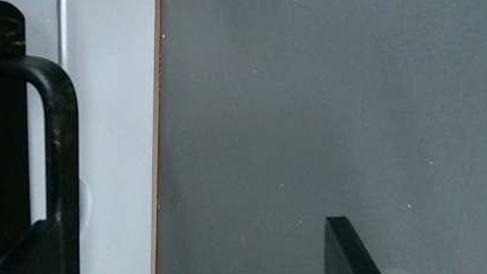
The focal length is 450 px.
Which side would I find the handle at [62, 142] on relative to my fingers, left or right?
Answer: left
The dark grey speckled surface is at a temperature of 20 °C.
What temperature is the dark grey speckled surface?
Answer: The dark grey speckled surface is at 20 °C.
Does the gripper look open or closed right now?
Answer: Open
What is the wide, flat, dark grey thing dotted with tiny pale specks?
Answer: A flat grey surface
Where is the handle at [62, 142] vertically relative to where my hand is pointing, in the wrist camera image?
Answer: up: 1.5 inches
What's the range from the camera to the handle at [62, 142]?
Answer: about 6.4 inches
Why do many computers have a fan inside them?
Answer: A fan moves air through the computer to carry heat away from parts such as the processor.
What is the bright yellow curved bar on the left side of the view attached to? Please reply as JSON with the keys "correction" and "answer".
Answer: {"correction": "The curved bar on the left is black, not yellow.", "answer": "It isn't clear what it is attached to."}
